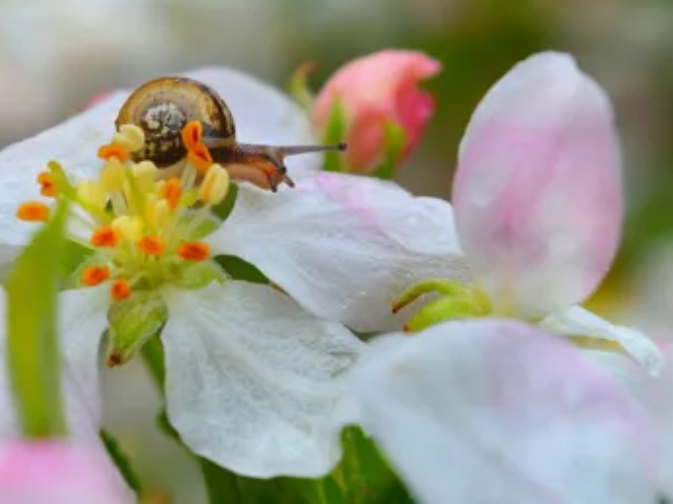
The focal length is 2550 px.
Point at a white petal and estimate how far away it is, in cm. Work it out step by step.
Pixel: (539, 187)
Endpoints: (533, 318), (547, 53)
Size in pixels = √((547 - 533)² + (318 - 53)²) = 265 px
True size ≈ 1.8 cm
Depth = focal length · true size / size in pixels = 2550 · 1.8 / 265 = 17.3 cm
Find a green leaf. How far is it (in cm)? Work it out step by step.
Pixel: (37, 327)
Endpoints: (34, 436), (61, 201)
Size in pixels = √((61 - 34)² + (436 - 201)²) = 237 px
True size ≈ 1.3 cm
Depth = focal length · true size / size in pixels = 2550 · 1.3 / 237 = 14.0 cm
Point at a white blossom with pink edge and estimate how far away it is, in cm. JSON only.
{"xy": [224, 322], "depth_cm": 18.7}
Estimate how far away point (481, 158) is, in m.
0.175
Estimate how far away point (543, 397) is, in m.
0.162
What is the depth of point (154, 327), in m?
0.189
